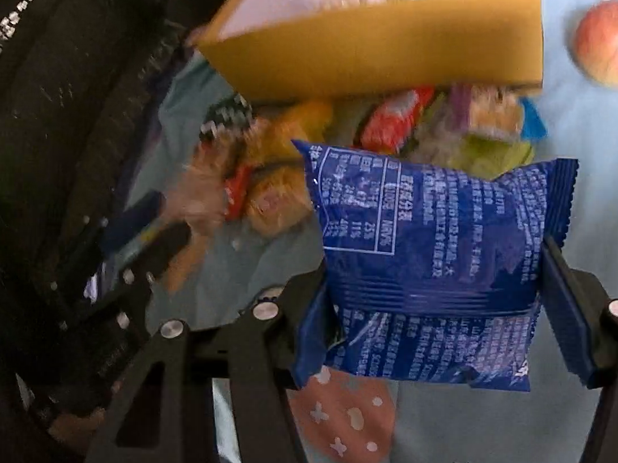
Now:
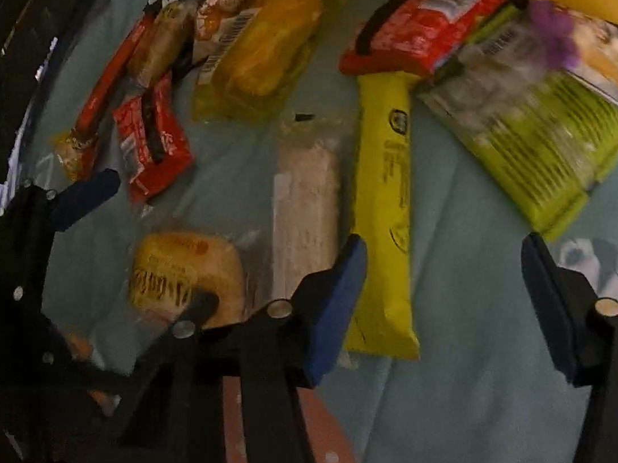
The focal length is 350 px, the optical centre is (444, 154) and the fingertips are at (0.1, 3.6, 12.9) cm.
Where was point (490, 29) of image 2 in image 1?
[431, 112]
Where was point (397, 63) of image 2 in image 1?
[376, 150]
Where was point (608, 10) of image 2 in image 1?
[501, 77]
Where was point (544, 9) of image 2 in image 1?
[457, 92]
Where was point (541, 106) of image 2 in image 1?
[463, 154]
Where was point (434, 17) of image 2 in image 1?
[392, 117]
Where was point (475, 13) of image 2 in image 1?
[418, 106]
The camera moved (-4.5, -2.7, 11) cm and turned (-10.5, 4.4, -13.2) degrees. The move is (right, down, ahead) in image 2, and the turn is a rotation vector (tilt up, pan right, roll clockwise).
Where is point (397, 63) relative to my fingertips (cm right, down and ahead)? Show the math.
Match in image 1: (376, 150)
Lens distortion: small
Corrected for the turn = (376, 150) rotated by (10.5, -4.4, 13.2) degrees = (356, 65)
Shift in x = 356 - 397 = -41 px
Pixels from centre = 356 - 444 = -88 px
Depth = (focal length * move right - pixels from centre * move ahead) / shift = (350 * (-4.5) - (-88) * 11) / (-41) = (-1575 - (-968)) / (-41) = -607 / (-41) = 14.8 cm
Right of the camera ~ -2.1 cm
Down from the camera ~ -4.0 cm
Offset = (right, down, depth) - fingertips = (-2.1, -4.0, 14.8) - (0.1, 3.6, 12.9) = (-2.2, -7.6, 1.9) cm
Is that point where the fingertips would close? no
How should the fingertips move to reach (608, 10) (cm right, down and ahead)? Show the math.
Match in image 1: (501, 77)
Lens distortion: too large to triangulate
Depth ~ 16.5 cm
Right of the camera ~ 9.0 cm
Down from the camera ~ -7.9 cm
Offset = (right, down, depth) - fingertips = (9.0, -7.9, 16.5) - (0.1, 3.6, 12.9) = (8.9, -11.5, 3.6) cm
Is that point where the fingertips would close? no
